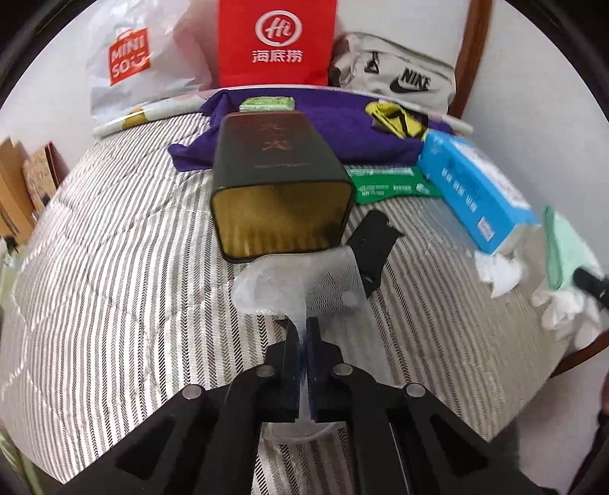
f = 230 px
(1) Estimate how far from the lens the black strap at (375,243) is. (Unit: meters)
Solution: Somewhere near 0.175 m.
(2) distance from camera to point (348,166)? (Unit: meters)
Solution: Its depth is about 0.239 m.
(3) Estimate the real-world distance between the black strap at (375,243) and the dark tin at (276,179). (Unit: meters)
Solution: The distance is about 0.099 m.
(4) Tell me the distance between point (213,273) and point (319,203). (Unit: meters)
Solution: Best guess: 0.082 m.
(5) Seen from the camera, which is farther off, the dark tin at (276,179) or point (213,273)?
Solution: My answer is point (213,273).
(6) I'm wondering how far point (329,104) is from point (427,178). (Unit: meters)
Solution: Straight line: 0.223 m.
